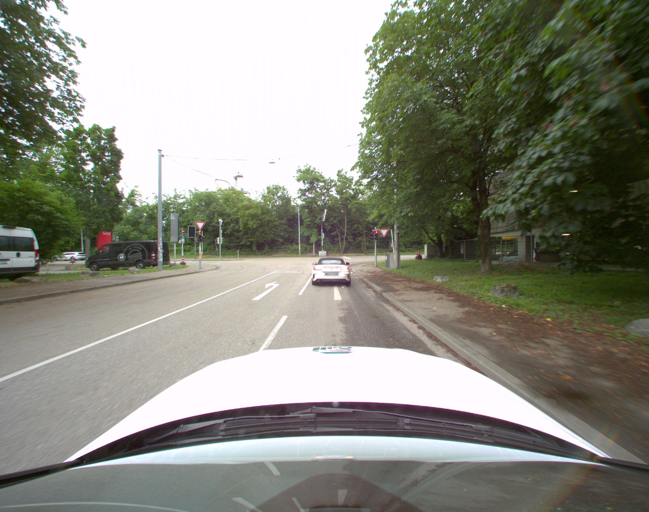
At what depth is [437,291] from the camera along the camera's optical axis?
8.32m

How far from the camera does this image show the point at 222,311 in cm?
638

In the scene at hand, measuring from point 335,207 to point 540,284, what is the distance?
1673 inches

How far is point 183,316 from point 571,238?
32.2 feet

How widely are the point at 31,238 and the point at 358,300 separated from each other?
1578 cm

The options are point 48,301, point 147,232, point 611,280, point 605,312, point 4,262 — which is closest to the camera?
point 605,312

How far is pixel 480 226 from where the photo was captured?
451 inches

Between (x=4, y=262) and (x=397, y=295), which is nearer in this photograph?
(x=397, y=295)

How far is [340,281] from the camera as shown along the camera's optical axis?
11441 millimetres

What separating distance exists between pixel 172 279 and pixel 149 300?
6628 millimetres

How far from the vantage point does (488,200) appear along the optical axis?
5.23 meters

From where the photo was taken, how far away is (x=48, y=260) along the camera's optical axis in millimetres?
14431

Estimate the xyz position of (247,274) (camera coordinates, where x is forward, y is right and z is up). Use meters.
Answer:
(17.02, -5.71, -1.36)

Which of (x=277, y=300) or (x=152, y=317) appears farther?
(x=277, y=300)

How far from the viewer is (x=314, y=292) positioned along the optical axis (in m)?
9.49

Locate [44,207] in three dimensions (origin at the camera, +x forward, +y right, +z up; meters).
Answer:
(13.38, -15.69, 2.56)

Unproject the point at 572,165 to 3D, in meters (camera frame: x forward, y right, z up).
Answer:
(3.39, 3.40, 1.22)

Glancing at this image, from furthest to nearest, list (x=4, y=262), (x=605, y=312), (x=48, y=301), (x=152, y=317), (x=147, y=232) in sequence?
(x=147, y=232) > (x=4, y=262) > (x=48, y=301) > (x=152, y=317) > (x=605, y=312)

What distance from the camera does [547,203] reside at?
12.9ft

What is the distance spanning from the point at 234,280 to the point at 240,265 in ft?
41.5

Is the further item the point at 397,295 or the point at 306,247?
the point at 306,247

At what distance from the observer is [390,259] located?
18403 mm

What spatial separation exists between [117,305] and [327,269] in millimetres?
7384
